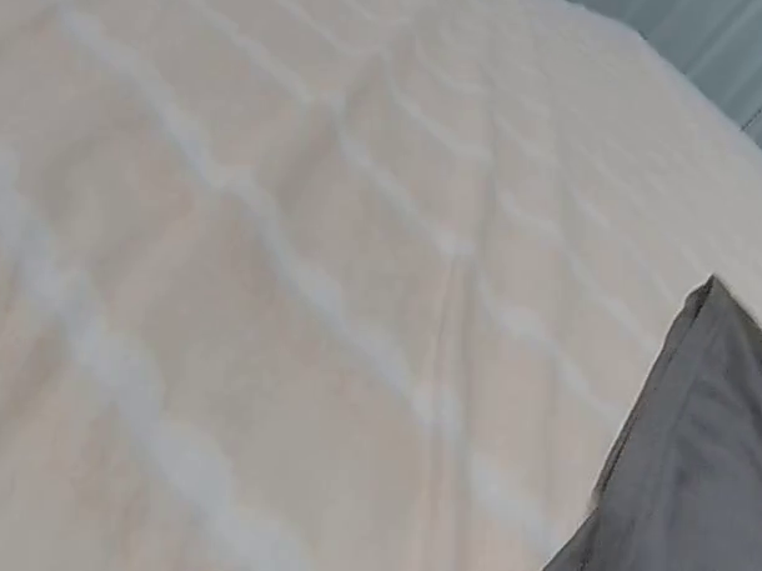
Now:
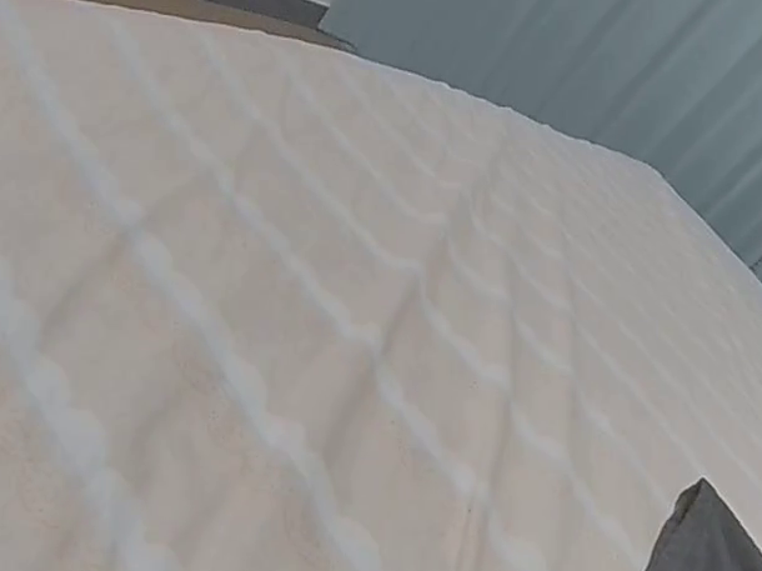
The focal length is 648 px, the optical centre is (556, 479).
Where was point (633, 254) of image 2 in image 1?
[616, 89]
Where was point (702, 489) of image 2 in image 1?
[714, 287]
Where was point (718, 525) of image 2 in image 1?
[736, 324]
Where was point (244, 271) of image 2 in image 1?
[185, 42]
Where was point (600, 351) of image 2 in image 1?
[589, 156]
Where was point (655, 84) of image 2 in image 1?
out of view
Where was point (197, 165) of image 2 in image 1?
out of view
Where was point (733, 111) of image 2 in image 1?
out of view
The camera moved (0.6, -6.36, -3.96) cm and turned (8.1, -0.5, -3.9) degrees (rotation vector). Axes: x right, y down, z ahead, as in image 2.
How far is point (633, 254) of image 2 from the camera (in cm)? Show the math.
Same point in image 1: (616, 89)
Lens distortion: too large to triangulate
Estimated depth ≈ 74.3 cm
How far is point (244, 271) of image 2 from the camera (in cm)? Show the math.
Same point in image 1: (185, 42)
Lens distortion: too large to triangulate
Estimated depth ≈ 28.6 cm
